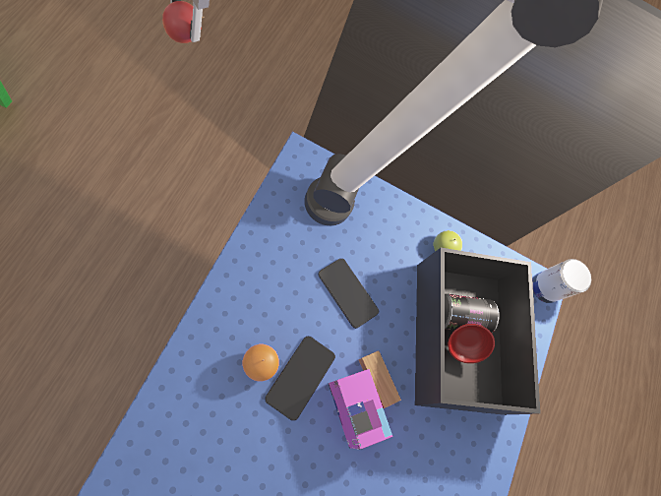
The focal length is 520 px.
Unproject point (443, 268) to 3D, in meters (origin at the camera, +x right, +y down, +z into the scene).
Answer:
(0.222, 0.040, 1.035)

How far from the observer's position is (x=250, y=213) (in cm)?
110.3

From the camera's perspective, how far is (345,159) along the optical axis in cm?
96.1

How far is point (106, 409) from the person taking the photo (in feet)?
5.208

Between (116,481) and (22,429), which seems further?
(22,429)

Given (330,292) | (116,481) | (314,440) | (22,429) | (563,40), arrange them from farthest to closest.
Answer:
1. (22,429)
2. (330,292)
3. (314,440)
4. (116,481)
5. (563,40)

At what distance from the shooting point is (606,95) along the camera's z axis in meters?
1.087

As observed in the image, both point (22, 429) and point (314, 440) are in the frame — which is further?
point (22, 429)

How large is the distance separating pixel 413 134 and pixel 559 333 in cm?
156.2

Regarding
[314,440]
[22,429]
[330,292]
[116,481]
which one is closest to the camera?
[116,481]

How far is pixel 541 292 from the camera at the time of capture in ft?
3.869

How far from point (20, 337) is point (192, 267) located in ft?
1.873

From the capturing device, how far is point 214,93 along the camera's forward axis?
2035 millimetres

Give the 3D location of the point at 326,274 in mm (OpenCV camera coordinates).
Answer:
(-10, 55, 1091)

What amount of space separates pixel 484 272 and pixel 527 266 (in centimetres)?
9.5

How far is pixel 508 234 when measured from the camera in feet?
5.447

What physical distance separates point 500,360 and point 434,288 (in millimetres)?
238

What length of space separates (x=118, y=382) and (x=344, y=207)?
1039 mm

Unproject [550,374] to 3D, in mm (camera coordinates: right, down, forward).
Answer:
(829, 477, 1991)

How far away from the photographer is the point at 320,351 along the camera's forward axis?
1.036m

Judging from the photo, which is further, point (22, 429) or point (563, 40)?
point (22, 429)

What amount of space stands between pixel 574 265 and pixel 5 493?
5.353ft

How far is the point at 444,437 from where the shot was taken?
1.049 m
